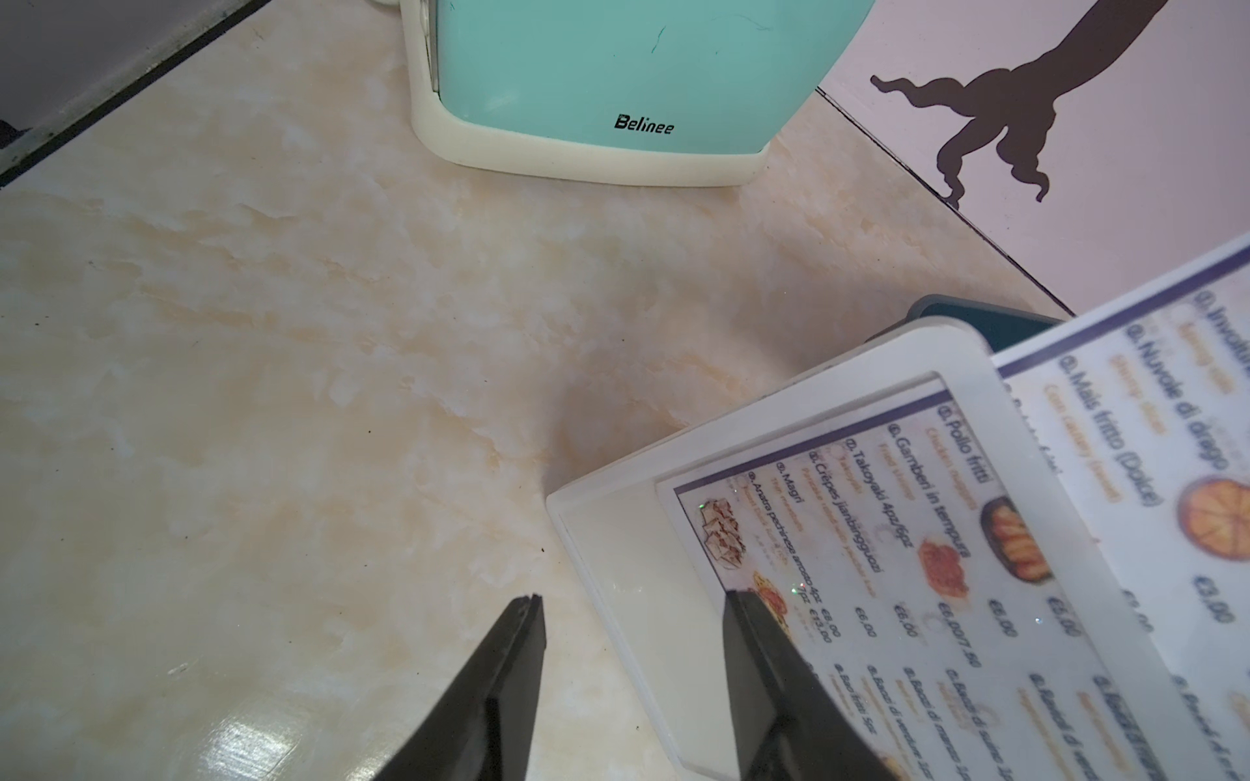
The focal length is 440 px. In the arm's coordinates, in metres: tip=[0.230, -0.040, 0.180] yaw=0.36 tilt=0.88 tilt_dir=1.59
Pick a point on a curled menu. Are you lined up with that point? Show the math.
Curled menu: at (861, 519)
Going straight down, the gripper lands at: (517, 576)
Error right in the image ≈ 0.074 m
Error up in the image ≈ 0.021 m
Image right, in the arm's axes = (cos(yaw), sin(yaw)) = (cos(0.36), sin(0.36)) = (0.936, 0.352)
Image up, in the arm's axes = (-sin(yaw), cos(yaw)) = (-0.352, 0.936)
Move = error right × image right + error up × image up = 0.074 × (0.936, 0.352) + 0.021 × (-0.352, 0.936) = (0.062, 0.046) m
New position = tip + move = (0.230, -0.040) + (0.062, 0.046) = (0.292, 0.006) m
Distance to move = √(0.062² + 0.046²) = 0.077 m
Lined up (within 0.02 m)? 0.077 ≥ 0.02, so no
